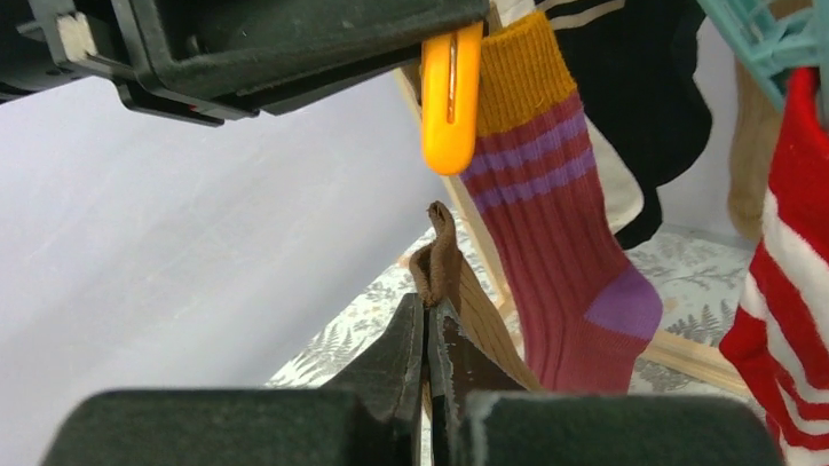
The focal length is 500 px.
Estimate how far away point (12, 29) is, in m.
0.122
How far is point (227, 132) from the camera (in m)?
0.651
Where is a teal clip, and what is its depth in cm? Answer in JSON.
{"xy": [812, 38], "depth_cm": 9.7}
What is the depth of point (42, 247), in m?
0.553
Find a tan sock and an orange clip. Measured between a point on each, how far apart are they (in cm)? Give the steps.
Tan sock: at (444, 278), depth ≈ 16.0 cm
Orange clip: at (451, 49), depth ≈ 12.6 cm
Gap across the image ≈ 6.1 cm
Depth gap = 16.0 - 12.6 = 3.4 cm
Distance = √(gap across the image² + depth gap²) = √(6.1² + 3.4²) = 7.0 cm
